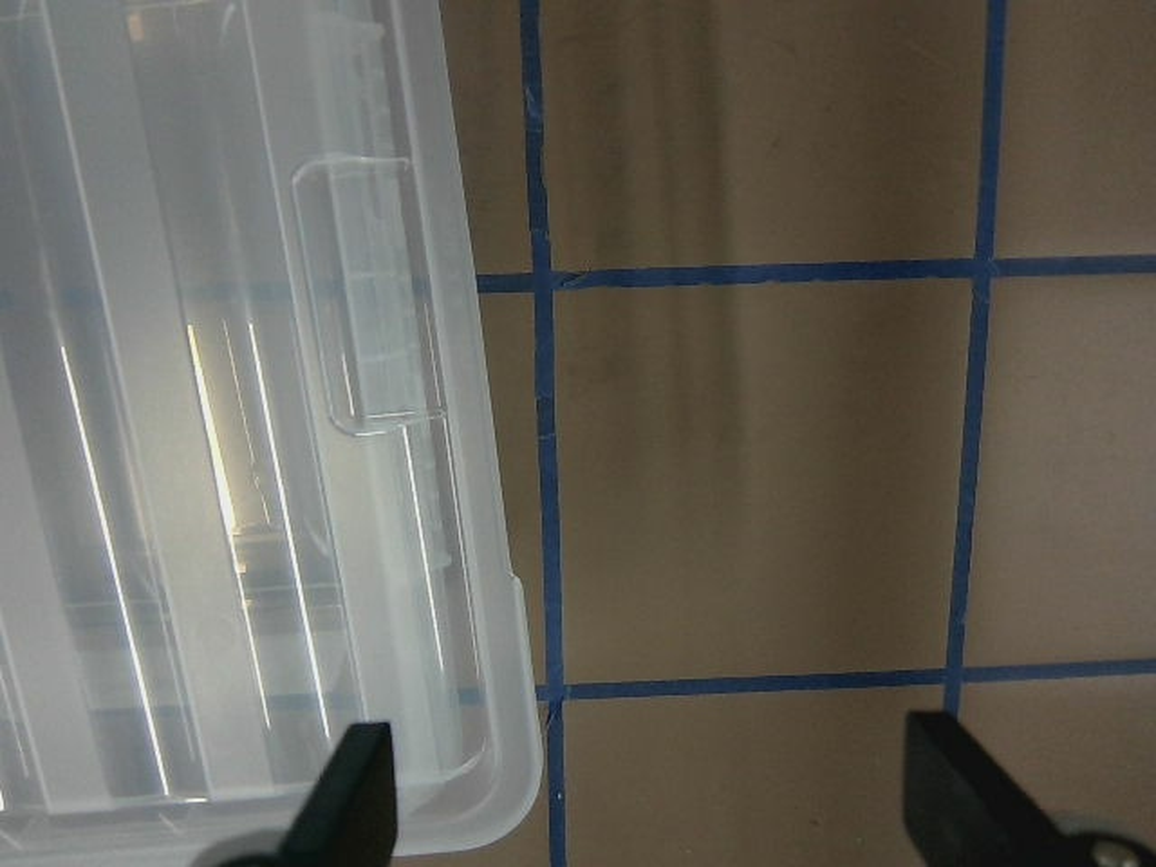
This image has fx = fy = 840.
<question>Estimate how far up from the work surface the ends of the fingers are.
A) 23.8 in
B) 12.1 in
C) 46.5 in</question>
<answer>B</answer>
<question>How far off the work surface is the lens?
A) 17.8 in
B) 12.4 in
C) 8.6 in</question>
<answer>A</answer>
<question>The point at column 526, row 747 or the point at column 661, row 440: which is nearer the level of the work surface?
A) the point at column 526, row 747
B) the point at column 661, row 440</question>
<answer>B</answer>
